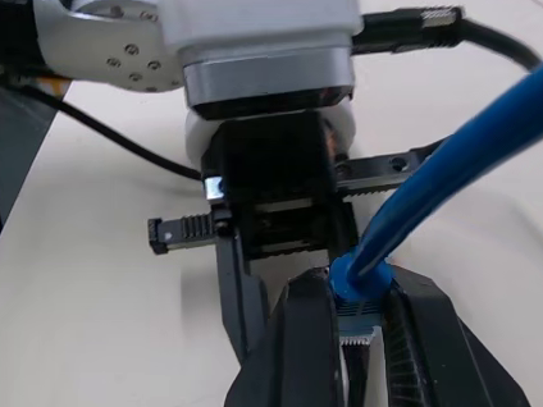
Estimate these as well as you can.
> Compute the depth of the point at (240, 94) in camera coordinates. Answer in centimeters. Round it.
The point at (240, 94) sits about 12 centimeters away.
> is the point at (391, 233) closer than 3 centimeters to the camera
no
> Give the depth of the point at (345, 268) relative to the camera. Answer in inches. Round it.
The point at (345, 268) sits about 3 inches away.
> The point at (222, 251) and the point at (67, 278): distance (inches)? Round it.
I'd say 4 inches.
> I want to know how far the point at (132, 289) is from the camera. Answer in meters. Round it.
0.22 meters or so.
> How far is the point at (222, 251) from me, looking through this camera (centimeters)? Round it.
It's 17 centimeters away.
